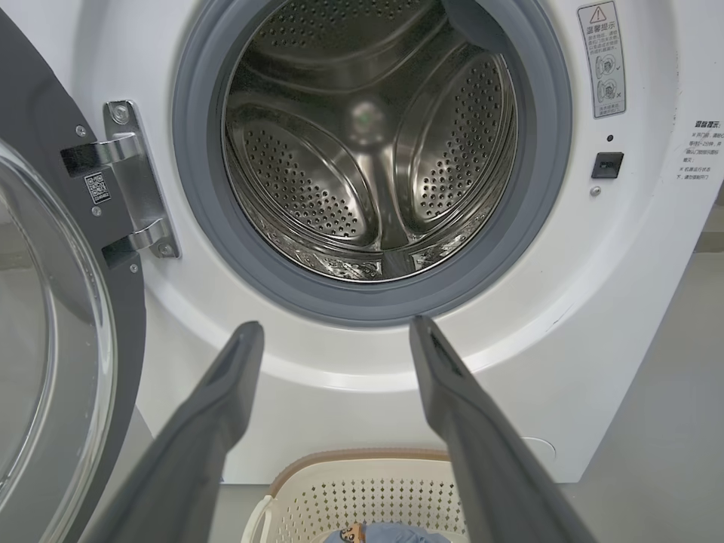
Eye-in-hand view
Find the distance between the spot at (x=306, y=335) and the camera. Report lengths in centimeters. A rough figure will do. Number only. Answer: 39
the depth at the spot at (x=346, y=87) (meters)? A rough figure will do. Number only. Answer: 0.55
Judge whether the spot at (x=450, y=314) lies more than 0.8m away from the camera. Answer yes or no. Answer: no
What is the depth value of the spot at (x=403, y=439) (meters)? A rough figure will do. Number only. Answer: 0.45
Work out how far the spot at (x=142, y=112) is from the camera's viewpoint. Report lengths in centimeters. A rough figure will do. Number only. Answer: 27
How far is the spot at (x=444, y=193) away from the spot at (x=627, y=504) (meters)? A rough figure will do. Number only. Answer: 0.51
